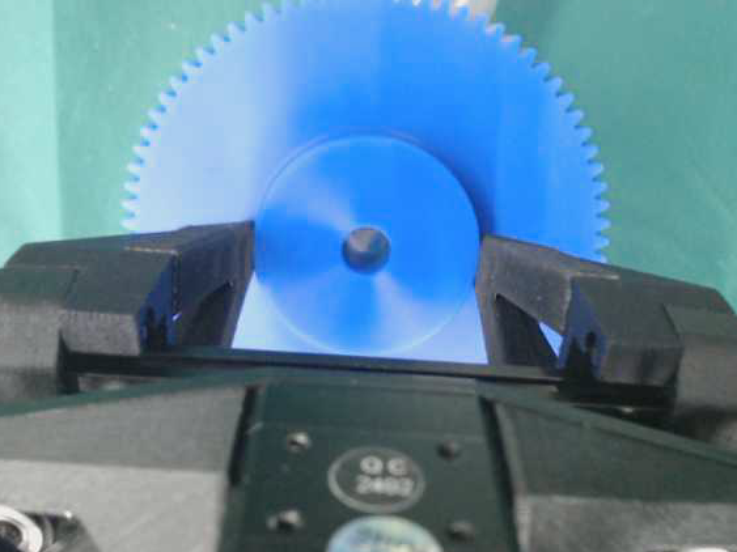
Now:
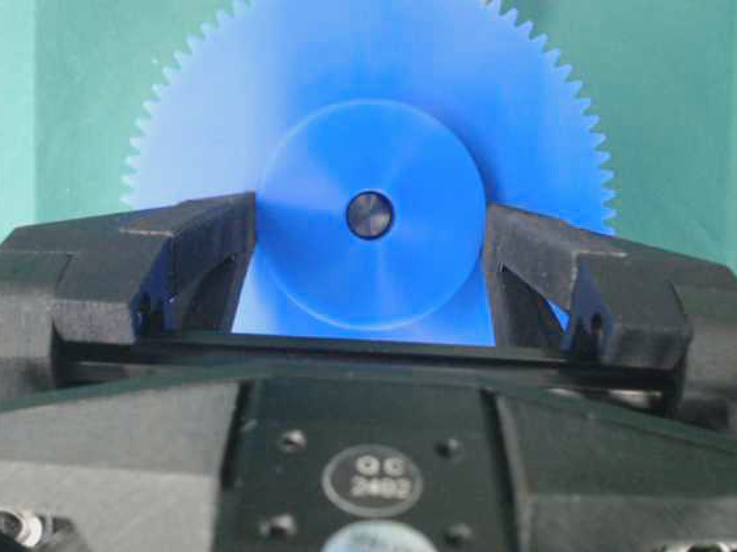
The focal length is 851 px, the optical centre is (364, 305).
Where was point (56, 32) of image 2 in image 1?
[72, 31]
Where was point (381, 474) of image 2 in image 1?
moved
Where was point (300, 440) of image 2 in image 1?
moved
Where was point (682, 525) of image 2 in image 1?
moved
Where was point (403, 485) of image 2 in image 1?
moved
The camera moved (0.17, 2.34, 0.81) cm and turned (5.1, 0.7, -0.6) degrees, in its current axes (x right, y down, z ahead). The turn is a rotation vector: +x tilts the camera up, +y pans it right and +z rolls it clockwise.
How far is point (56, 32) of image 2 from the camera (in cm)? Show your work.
Match in image 1: (72, 31)
Lens distortion: small
Corrected for the turn = (72, 31) rotated by (-5.1, -0.7, 0.6) degrees = (70, 109)
Disparity in y = 109 - 32 = 77 px
Pixels from centre = 109 - 305 = -196 px
Depth = (focal length * move down - pixels from centre * move ahead) / disparity = (851 * 2.34 - (-196) * 0.81) / 77 = (1991.34 - (-158.76)) / 77 = 2150.1 / 77 = 27.9 cm
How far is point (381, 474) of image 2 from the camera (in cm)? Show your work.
Match in image 1: it moved, so can't triangulate
Estimated depth ~ 8.4 cm
